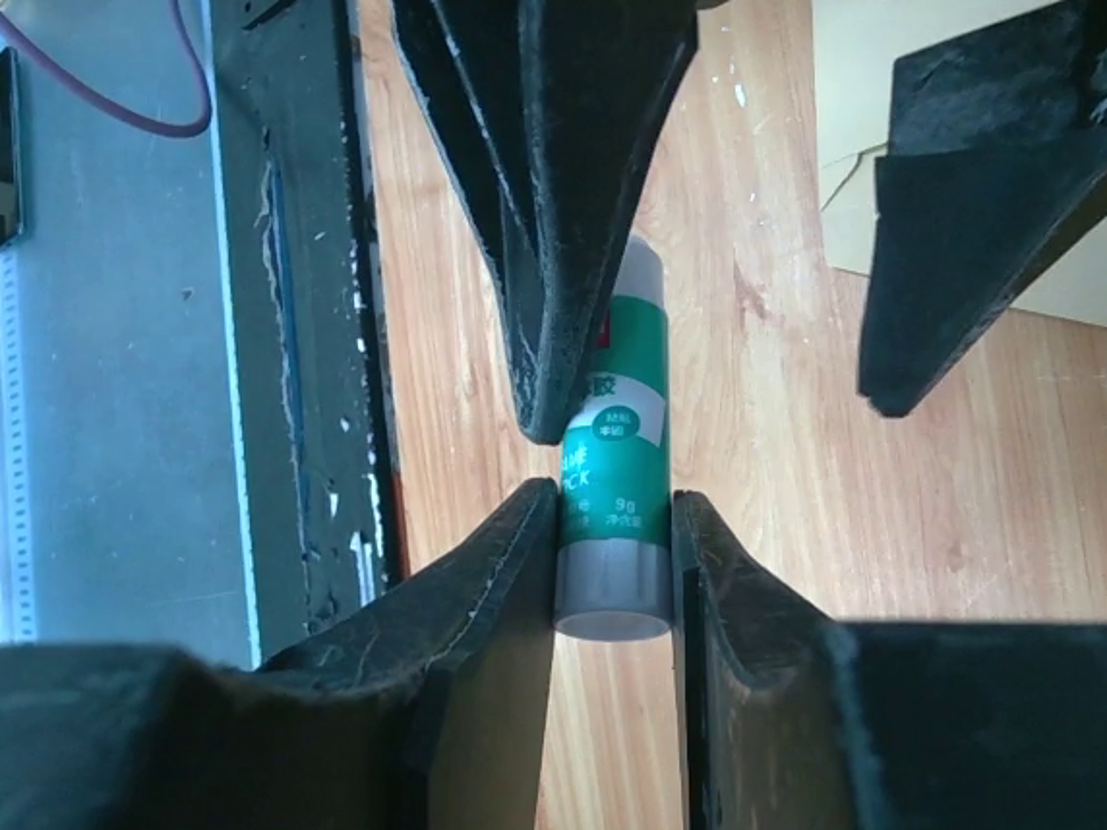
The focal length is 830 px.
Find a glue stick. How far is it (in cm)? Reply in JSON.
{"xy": [612, 594], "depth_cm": 12.6}
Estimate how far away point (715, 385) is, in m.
0.307
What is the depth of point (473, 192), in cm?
14.5
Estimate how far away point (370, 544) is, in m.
0.425
